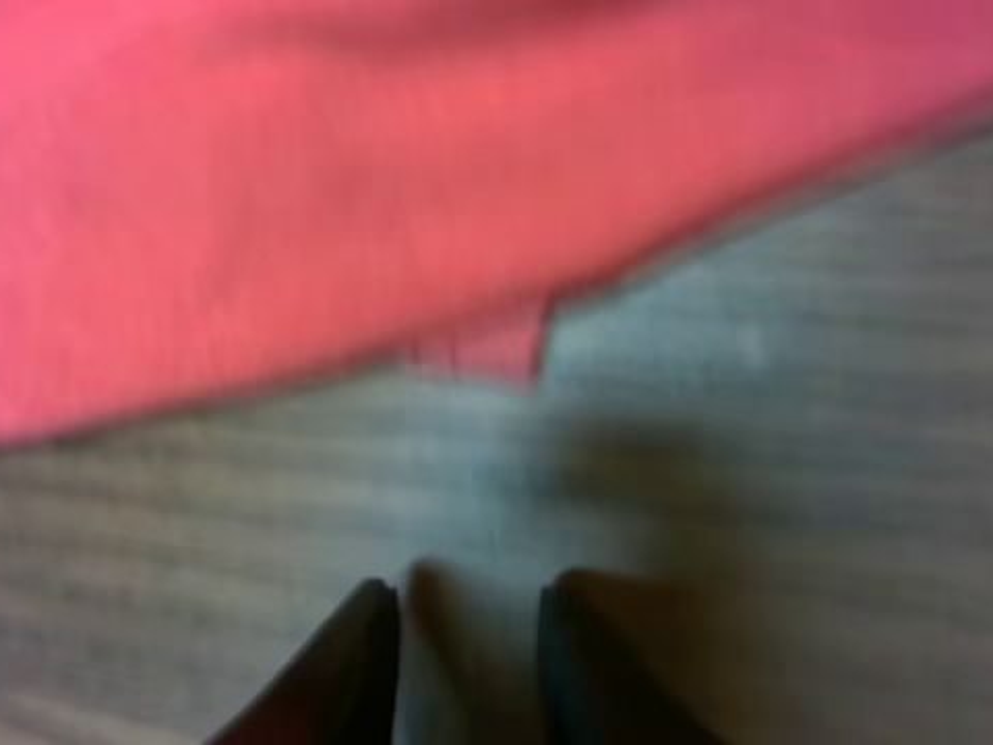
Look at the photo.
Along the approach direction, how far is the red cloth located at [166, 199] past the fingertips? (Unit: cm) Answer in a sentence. Measured along the approach axis, the fingertips are short of the red cloth located at [166, 199] by 5.3 cm.
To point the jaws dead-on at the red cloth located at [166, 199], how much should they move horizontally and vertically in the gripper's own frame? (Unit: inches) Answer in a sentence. Aligning the claw with the red cloth located at [166, 199] in gripper coordinates takes 2.2 in to the left and 1.9 in up.
